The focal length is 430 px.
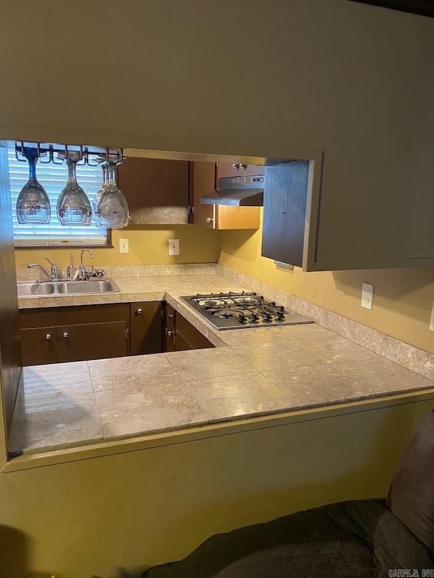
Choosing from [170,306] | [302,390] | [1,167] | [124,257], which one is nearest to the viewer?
[1,167]

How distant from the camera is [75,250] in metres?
3.29

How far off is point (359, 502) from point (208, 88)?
1.38m

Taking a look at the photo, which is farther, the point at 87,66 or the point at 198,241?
the point at 198,241

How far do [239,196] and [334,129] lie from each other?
99 centimetres

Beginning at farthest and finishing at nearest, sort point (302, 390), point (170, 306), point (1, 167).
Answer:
1. point (170, 306)
2. point (302, 390)
3. point (1, 167)

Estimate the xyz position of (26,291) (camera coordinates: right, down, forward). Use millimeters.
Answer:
(-1376, 20, 3080)

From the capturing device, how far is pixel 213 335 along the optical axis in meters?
2.12

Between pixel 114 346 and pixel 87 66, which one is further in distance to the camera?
pixel 114 346

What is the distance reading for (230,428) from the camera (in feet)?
4.34

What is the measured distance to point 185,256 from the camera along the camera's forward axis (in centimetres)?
365

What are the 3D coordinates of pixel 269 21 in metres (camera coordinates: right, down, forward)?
(0.14, -0.73, 1.17)

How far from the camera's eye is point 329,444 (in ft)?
4.88

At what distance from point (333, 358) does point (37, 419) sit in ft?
3.83

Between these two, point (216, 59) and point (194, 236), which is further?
point (194, 236)

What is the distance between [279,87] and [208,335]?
1.27 meters

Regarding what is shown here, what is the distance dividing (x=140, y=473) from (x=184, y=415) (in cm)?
21

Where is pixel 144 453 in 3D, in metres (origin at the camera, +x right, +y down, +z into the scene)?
(-0.21, 0.48, 1.25)

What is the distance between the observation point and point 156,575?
1282 mm

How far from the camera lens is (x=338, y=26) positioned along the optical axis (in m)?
1.25

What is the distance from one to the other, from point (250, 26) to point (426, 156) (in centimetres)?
71

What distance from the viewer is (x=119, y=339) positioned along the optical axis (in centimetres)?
298

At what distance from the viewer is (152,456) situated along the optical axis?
1260 mm
